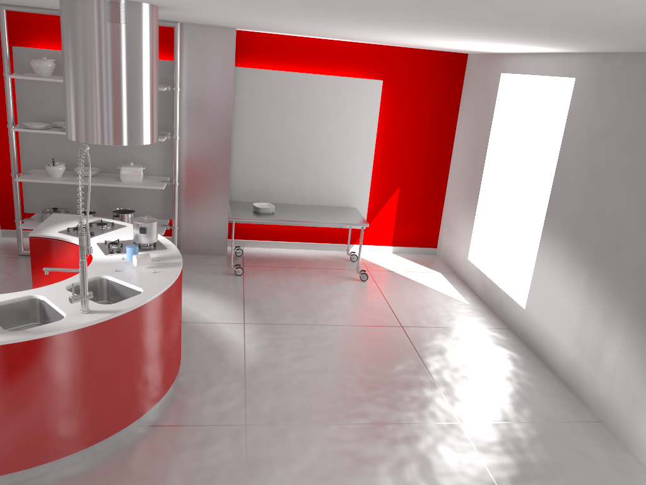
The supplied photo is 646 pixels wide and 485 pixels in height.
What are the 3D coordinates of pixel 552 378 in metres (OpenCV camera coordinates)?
(1.92, 1.14, 4.68)

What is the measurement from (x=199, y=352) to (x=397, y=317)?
6.60 feet

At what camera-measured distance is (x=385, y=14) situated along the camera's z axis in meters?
2.96

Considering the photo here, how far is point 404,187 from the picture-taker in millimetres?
7253

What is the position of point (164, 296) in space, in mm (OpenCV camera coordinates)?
(-1010, 343, 3561)

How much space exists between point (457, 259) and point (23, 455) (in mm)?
5174

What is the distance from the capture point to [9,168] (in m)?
6.50

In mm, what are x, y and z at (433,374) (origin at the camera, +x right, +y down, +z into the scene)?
(903, 1078, 4561)

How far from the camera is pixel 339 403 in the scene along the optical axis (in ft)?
13.3

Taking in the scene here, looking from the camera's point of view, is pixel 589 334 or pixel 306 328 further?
pixel 306 328

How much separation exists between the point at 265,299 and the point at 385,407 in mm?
2034

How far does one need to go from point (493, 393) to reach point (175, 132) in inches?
161

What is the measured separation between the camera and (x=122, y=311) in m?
3.19

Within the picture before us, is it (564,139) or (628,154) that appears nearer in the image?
(628,154)

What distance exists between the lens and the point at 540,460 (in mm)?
3644

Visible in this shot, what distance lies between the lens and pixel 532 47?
176 inches

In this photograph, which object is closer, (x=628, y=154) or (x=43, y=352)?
(x=43, y=352)

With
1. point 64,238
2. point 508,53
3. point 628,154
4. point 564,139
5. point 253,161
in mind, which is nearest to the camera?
point 628,154

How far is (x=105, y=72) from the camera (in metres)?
3.73

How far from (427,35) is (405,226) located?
11.2ft

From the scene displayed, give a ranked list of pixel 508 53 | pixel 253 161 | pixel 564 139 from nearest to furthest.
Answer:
pixel 564 139 → pixel 508 53 → pixel 253 161

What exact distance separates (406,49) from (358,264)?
265 centimetres

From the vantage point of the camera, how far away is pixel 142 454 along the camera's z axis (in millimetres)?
3360
